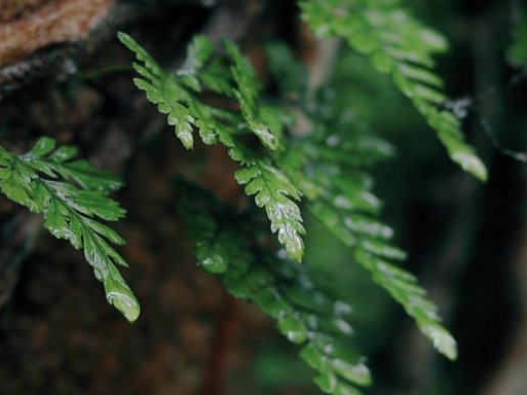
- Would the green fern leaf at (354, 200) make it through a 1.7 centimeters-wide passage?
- No
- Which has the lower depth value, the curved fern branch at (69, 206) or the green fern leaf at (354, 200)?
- The curved fern branch
